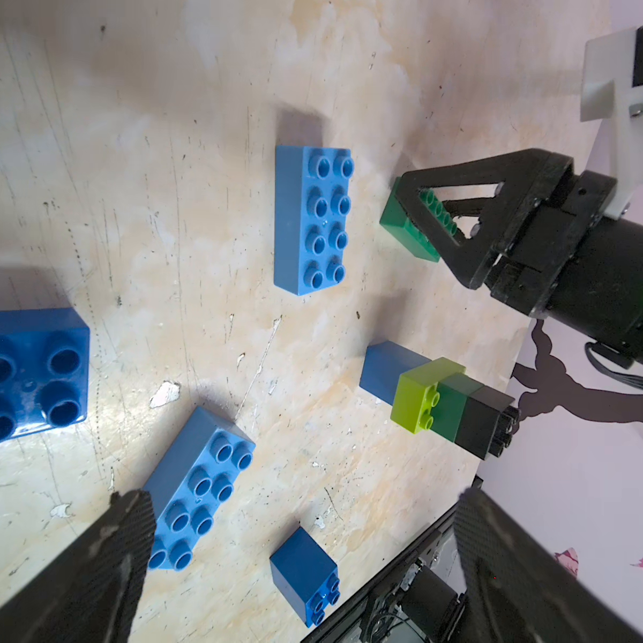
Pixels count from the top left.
Is the pointing axis of your fingers within 40 mm of the light blue oblong plastic brick located at <201, 485>? (Y/N)
N.

How far does the arm still need to advance before the fingertips are even with the light blue oblong plastic brick located at <201, 485>? Roughly is fine.
48 mm more.

